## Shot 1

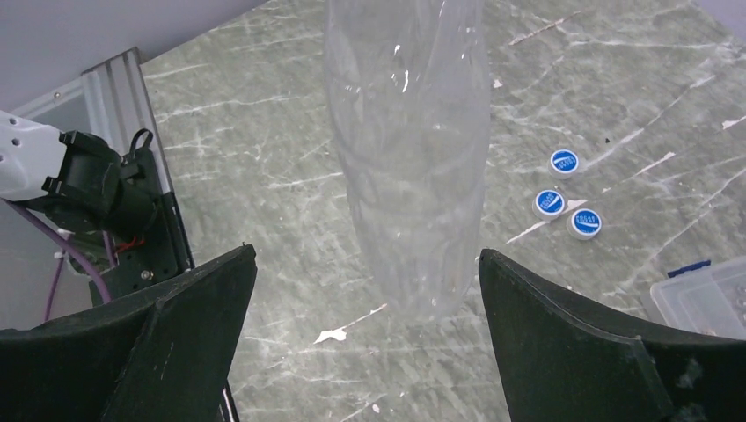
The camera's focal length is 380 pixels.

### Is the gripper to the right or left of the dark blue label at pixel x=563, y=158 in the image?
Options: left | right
left

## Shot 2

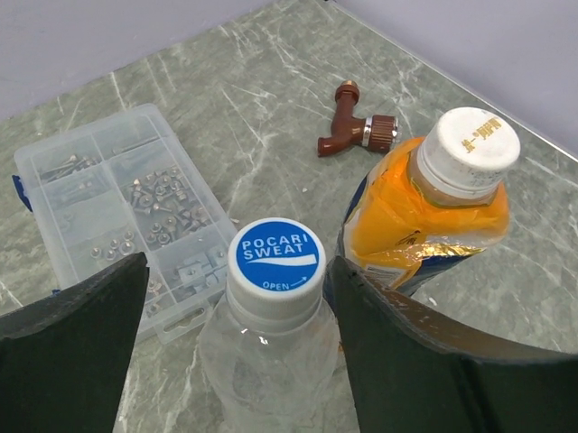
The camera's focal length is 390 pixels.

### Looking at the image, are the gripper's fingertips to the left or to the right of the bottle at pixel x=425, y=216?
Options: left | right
left

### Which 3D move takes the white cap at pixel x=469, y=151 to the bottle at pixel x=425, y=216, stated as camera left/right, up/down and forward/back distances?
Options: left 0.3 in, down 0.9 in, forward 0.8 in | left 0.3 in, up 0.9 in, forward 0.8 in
left 0.3 in, down 0.9 in, forward 0.8 in

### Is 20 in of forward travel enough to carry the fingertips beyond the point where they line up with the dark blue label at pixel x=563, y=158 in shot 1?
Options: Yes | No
Yes

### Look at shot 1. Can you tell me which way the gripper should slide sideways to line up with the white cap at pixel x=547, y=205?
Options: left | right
right

